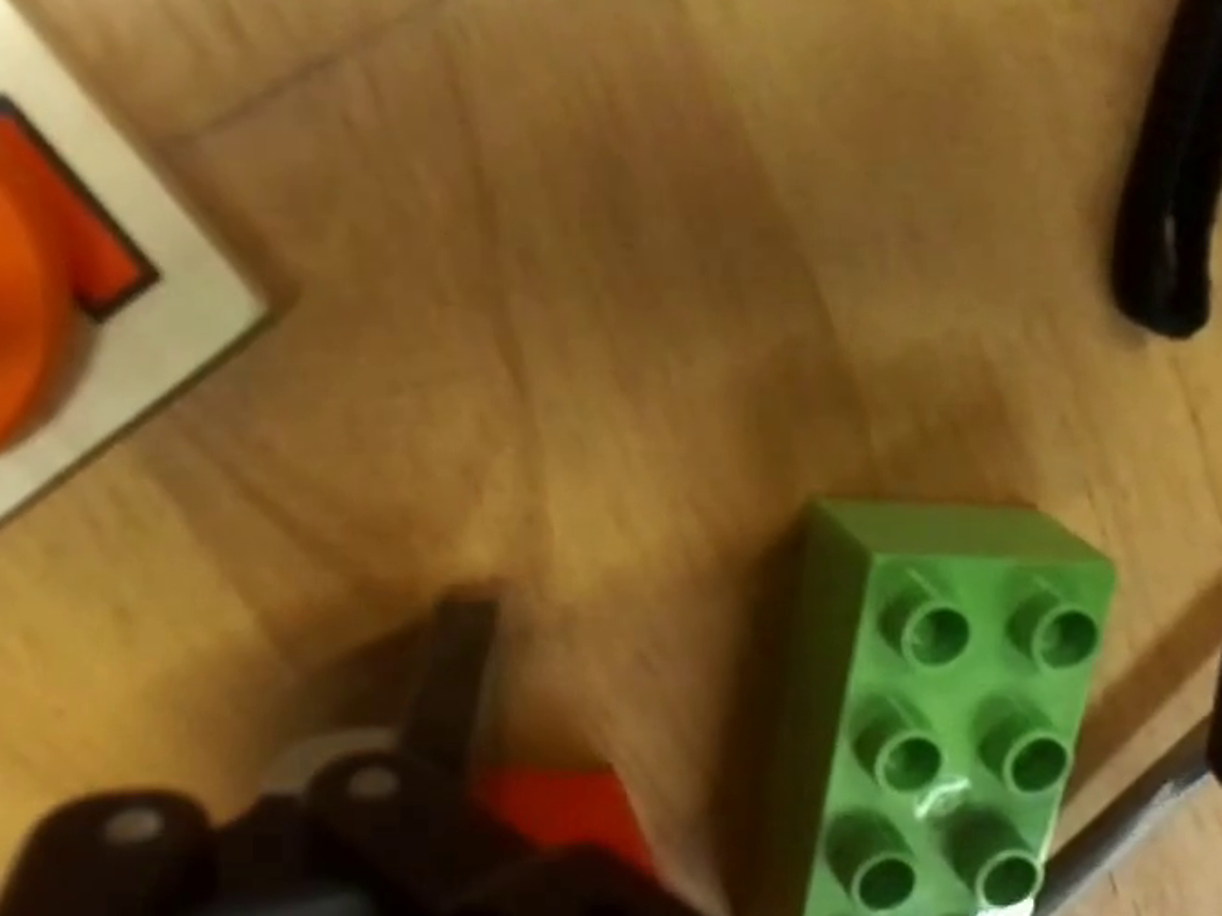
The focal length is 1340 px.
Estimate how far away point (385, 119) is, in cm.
14.0
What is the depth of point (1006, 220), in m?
0.158
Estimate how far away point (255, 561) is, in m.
0.153
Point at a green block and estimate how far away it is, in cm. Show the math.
Location: (949, 592)
Endpoints: (779, 713), (1072, 758)
Span in pixels = √((1072 - 779)² + (758 - 713)²) = 296 px
Actual span ≈ 3.5 cm
Depth = focal length × actual span / span in pixels = 1340 × 3.5 / 296 = 15.8 cm
